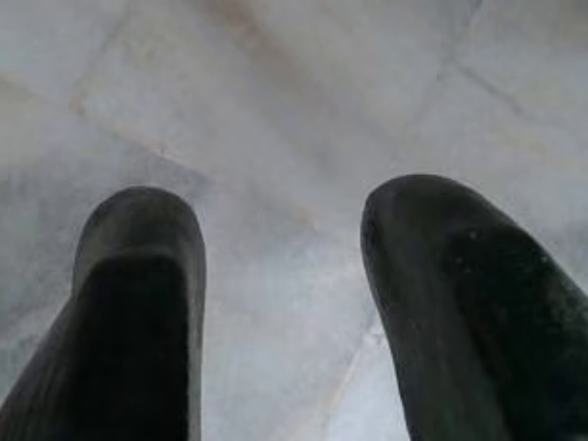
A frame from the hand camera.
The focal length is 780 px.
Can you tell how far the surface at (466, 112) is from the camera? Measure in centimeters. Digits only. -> 72.1
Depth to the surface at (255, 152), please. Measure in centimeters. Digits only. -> 68.2
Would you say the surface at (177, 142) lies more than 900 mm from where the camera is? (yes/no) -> No.
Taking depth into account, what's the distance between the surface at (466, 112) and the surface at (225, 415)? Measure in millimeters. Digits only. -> 345
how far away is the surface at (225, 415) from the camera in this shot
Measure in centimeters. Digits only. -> 64.9
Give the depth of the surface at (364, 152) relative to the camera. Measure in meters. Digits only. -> 0.699
